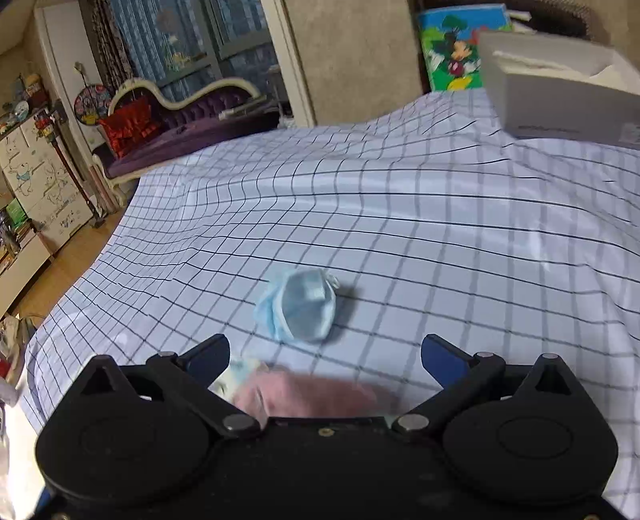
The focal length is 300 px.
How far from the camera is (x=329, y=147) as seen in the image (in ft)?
1.91

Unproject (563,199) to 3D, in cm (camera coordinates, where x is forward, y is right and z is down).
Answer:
(26.1, 27.2, -7.6)

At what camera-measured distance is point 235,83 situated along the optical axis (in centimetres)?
159.6

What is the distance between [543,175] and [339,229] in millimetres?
301

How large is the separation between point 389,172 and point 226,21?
6.620 feet

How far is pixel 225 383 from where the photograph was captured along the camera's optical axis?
0.23 m

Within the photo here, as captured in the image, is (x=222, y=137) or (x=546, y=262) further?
(x=222, y=137)

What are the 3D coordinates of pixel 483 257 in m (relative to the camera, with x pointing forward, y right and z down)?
(0.301, 0.172, -0.008)

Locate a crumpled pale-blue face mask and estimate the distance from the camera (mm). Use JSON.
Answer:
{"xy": [300, 308], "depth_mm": 266}

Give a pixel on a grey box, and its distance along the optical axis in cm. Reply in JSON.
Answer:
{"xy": [560, 100], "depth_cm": 28.2}

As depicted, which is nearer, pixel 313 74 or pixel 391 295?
pixel 391 295

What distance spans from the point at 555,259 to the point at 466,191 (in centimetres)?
13.5

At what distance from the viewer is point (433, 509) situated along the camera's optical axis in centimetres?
3.3

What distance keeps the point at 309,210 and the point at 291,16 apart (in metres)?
0.63

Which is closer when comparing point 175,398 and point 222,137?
point 175,398

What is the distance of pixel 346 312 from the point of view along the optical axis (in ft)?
0.95

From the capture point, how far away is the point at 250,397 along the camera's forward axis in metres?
0.17

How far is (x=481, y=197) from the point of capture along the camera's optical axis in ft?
1.03

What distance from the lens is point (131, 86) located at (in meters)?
1.65
